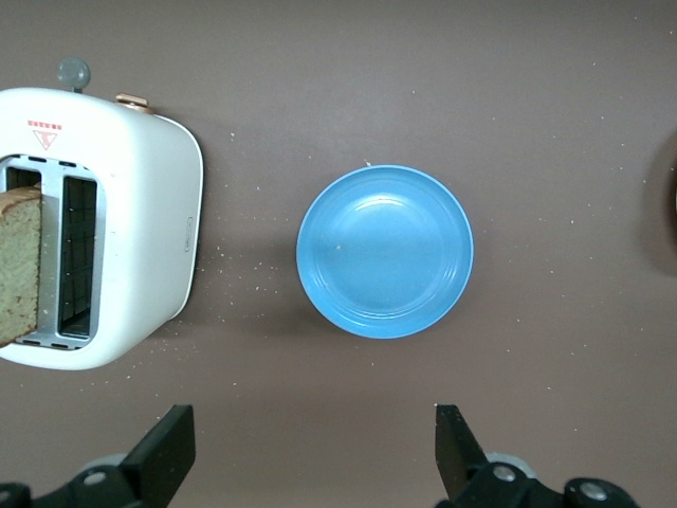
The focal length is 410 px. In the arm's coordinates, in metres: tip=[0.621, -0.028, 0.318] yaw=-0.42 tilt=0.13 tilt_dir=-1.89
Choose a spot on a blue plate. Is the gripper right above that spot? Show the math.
Blue plate: pixel (384, 246)
Where the gripper would land: (329, 254)
Error right in the image ≈ 0.063 m
Error up in the image ≈ 0.008 m
Image right, in the arm's axes = (cos(yaw), sin(yaw)) = (cos(-0.42), sin(-0.42)) = (0.913, -0.408)
Image up, in the arm's axes = (-sin(yaw), cos(yaw)) = (0.408, 0.913)
Move = error right · image right + error up · image up = 0.063 · (0.913, -0.408) + 0.008 · (0.408, 0.913) = (0.061, -0.018) m
New position = tip + move = (0.621, -0.028) + (0.061, -0.018) = (0.682, -0.046) m
Distance to move = √(0.061² + (-0.018)²) = 0.064 m
Lined up (within 0.02 m)? 0.064 ≥ 0.02, so no
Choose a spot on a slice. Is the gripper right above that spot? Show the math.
Slice: pixel (19, 203)
Where the gripper would land: (329, 254)
Error right in the image ≈ -0.216 m
Error up in the image ≈ 0.076 m
Image right, in the arm's axes = (cos(yaw), sin(yaw)) = (cos(-0.42), sin(-0.42)) = (0.913, -0.408)
Image up, in the arm's axes = (-sin(yaw), cos(yaw)) = (0.408, 0.913)
Move = error right · image right + error up · image up = -0.216 · (0.913, -0.408) + 0.076 · (0.408, 0.913) = (-0.166, 0.158) m
New position = tip + move = (0.621, -0.028) + (-0.166, 0.158) = (0.455, 0.130) m
Distance to move = √((-0.166)² + 0.158²) = 0.229 m
Lined up (within 0.02 m)? 0.229 ≥ 0.02, so no
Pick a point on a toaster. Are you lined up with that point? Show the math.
Toaster: pixel (116, 166)
Where the gripper would land: (329, 254)
Error right in the image ≈ -0.154 m
Error up in the image ≈ 0.101 m
Image right, in the arm's axes = (cos(yaw), sin(yaw)) = (cos(-0.42), sin(-0.42)) = (0.913, -0.408)
Image up, in the arm's axes = (-sin(yaw), cos(yaw)) = (0.408, 0.913)
Move = error right · image right + error up · image up = -0.154 · (0.913, -0.408) + 0.101 · (0.408, 0.913) = (-0.099, 0.155) m
New position = tip + move = (0.621, -0.028) + (-0.099, 0.155) = (0.522, 0.127) m
Distance to move = √((-0.099)² + 0.155²) = 0.184 m
Lined up (within 0.02 m)? 0.184 ≥ 0.02, so no
